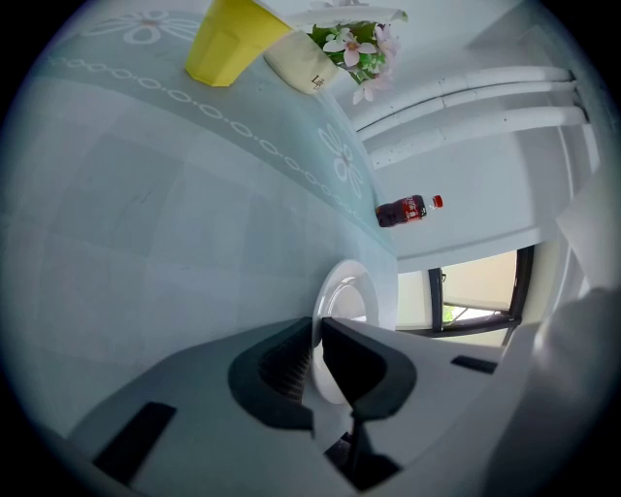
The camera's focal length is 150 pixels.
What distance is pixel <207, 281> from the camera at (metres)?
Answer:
approximately 0.062 m
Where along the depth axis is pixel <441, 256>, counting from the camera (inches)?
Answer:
approximately 26.6 in
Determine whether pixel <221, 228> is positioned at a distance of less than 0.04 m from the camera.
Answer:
no
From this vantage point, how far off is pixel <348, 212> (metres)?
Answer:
approximately 0.211 m
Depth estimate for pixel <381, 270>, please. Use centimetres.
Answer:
approximately 29.7 cm
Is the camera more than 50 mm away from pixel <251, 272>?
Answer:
yes
